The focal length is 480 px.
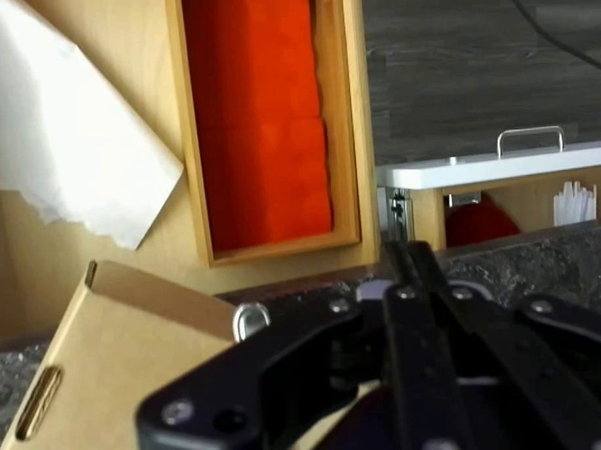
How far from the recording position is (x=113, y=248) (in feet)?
1.52

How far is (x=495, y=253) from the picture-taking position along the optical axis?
1.416 feet

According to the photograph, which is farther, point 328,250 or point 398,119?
point 398,119

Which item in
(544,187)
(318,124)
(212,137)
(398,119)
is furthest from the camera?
(398,119)

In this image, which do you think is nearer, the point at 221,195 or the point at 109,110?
the point at 109,110

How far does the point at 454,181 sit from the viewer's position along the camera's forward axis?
1.551 ft

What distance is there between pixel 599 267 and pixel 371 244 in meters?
0.23

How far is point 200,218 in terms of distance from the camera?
441 millimetres

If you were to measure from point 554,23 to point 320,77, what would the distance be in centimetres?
145.0

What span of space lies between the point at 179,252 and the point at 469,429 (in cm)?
43.7

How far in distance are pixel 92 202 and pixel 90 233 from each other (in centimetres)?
3.0

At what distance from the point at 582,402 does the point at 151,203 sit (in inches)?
16.73

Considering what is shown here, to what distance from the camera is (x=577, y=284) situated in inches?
18.50

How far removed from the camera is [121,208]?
45.4 centimetres

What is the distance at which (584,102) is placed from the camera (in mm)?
1651

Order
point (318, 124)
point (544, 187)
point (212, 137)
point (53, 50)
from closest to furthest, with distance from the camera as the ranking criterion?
point (53, 50)
point (212, 137)
point (318, 124)
point (544, 187)

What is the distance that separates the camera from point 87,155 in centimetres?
43.9

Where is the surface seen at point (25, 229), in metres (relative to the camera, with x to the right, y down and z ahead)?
(-0.243, 0.004, 0.440)

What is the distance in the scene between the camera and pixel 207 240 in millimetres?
435

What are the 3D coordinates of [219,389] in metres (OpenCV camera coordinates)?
(-0.015, 0.031, 0.093)

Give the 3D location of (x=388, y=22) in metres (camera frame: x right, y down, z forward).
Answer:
(0.251, -0.578, 1.366)

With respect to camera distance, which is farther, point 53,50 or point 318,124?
point 318,124

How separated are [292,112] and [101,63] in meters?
0.18
